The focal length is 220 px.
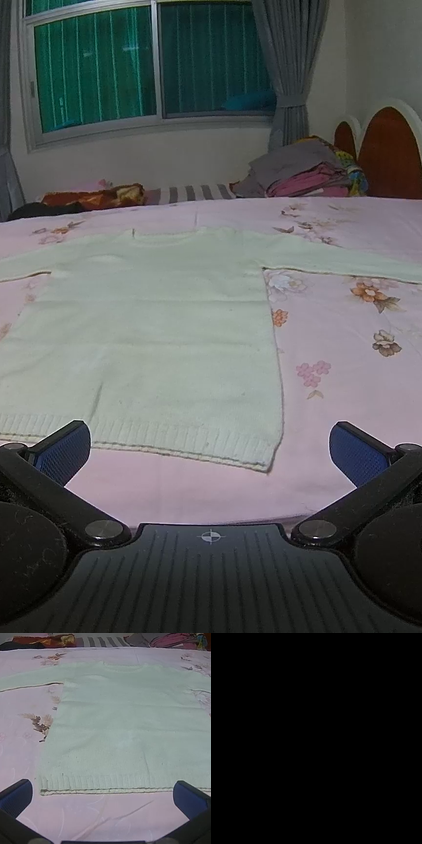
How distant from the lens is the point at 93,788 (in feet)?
1.02

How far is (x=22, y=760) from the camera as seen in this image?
352 mm

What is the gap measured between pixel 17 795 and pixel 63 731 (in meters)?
0.30

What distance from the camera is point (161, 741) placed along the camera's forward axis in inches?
15.93

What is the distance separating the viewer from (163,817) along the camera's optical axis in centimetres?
28.0

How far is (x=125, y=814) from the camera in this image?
0.929 feet

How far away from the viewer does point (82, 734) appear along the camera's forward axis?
409 millimetres

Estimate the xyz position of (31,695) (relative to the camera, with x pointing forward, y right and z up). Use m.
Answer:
(0.526, -0.188, 0.108)

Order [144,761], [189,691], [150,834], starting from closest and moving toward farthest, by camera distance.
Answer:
[150,834]
[144,761]
[189,691]

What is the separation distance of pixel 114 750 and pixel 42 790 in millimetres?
143

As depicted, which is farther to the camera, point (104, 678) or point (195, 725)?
point (104, 678)

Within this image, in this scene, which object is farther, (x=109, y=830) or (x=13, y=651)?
(x=13, y=651)

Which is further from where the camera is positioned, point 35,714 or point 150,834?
point 35,714

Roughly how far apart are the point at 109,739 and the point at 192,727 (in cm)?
18.8

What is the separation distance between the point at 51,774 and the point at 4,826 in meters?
0.27

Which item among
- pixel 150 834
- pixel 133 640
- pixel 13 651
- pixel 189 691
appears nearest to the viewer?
pixel 150 834

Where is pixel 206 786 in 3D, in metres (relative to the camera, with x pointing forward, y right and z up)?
(0.318, 0.163, -0.079)

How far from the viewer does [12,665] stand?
27.10 inches

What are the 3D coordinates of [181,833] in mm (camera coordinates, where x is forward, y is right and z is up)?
(66, 26, -33)

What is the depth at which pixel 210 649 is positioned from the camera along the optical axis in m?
1.66

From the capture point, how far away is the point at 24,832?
6.6cm

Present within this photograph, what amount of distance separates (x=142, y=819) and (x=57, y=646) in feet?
4.88

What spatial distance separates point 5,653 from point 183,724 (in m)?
0.76
